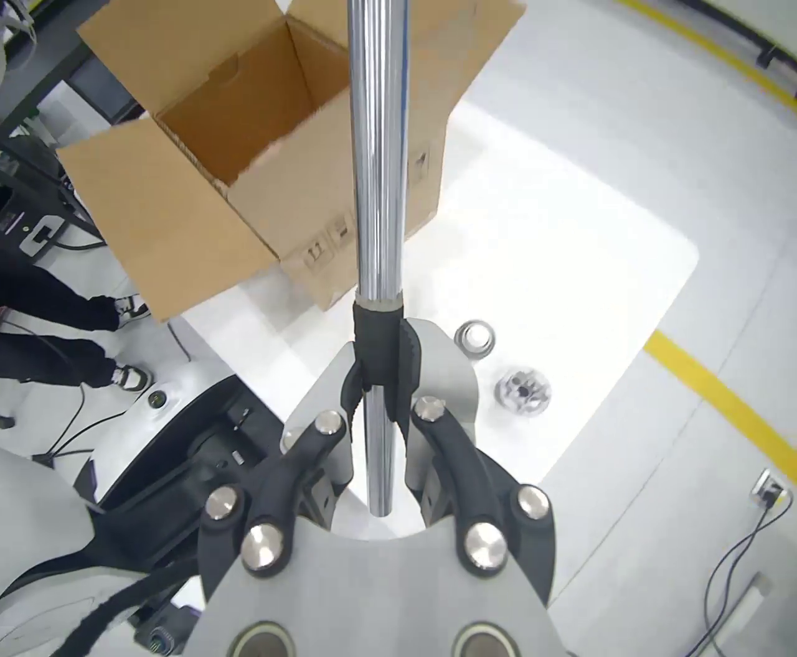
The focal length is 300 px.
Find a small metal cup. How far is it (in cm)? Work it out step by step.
Location: (474, 340)
Edge pixels: (463, 323), (490, 353)
Apparent span = √((490 - 463)² + (353 - 323)²) = 40 px
Physical span ≈ 4.4 cm
Distance = focal length · physical span / apparent span = 300 · 4.4 / 40 = 33.0 cm
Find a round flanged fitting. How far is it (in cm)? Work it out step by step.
Location: (523, 392)
Edge pixels: (505, 374), (542, 411)
Apparent span = √((542 - 505)² + (411 - 374)²) = 52 px
Physical span ≈ 5.8 cm
Distance = focal length · physical span / apparent span = 300 · 5.8 / 52 = 33.5 cm
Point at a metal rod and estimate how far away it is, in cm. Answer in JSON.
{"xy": [376, 156], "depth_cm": 8.2}
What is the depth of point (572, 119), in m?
1.280
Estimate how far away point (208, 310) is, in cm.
47.2
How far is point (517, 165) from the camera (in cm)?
48.2
